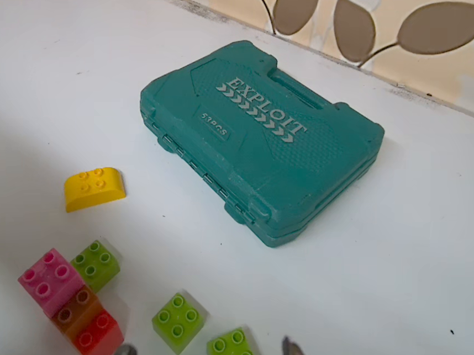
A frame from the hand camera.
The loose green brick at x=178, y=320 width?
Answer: 3.5 cm
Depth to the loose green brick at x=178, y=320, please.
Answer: 31.6 cm
